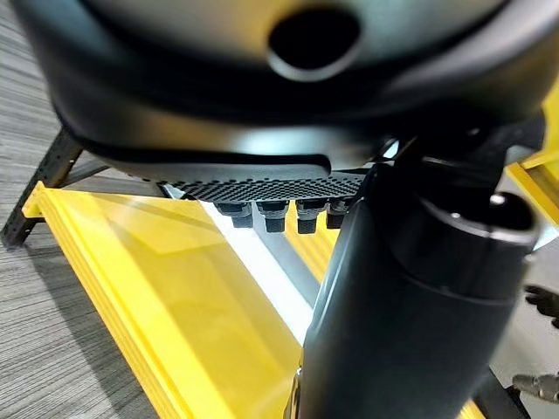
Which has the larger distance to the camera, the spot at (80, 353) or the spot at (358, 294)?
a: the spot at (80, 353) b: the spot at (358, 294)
a
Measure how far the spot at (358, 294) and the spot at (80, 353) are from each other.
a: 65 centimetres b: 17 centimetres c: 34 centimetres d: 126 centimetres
a
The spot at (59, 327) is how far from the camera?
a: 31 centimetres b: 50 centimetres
b
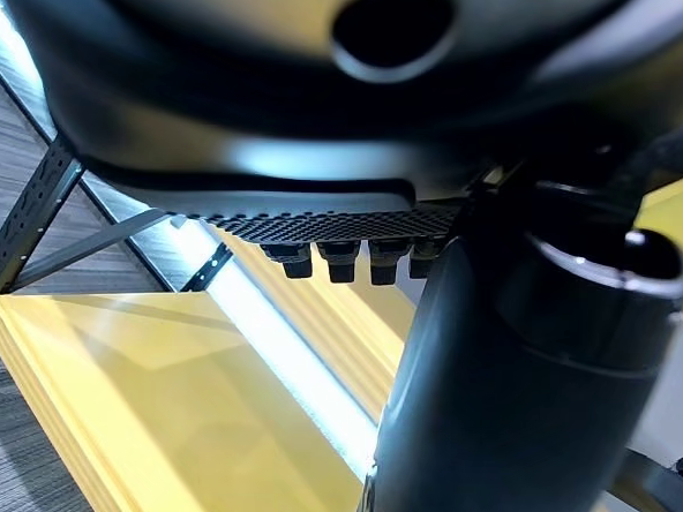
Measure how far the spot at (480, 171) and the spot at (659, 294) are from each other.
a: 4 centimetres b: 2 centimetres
a
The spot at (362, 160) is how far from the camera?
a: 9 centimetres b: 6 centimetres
b
